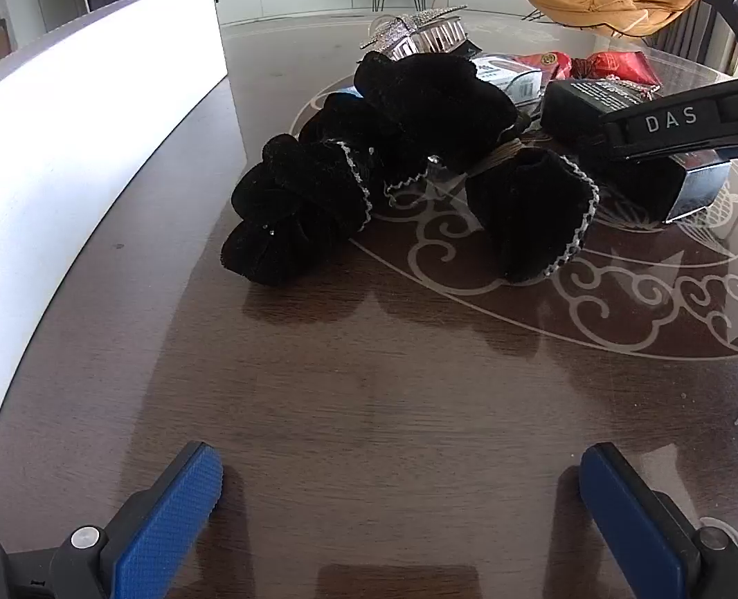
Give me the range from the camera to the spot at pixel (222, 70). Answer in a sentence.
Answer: I'd say 332 mm.
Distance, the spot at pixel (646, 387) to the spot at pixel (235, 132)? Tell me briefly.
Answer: Just about 264 mm.
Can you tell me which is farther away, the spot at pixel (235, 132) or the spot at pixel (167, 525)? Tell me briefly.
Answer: Looks like the spot at pixel (235, 132).
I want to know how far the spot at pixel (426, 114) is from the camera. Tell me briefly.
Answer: About 151 mm from the camera.
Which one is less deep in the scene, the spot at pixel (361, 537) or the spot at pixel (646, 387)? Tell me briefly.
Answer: Closer: the spot at pixel (361, 537)
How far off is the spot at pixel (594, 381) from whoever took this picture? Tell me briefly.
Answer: 125 mm.
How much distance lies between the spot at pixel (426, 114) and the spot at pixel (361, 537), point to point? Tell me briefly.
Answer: Looks like 144 mm.
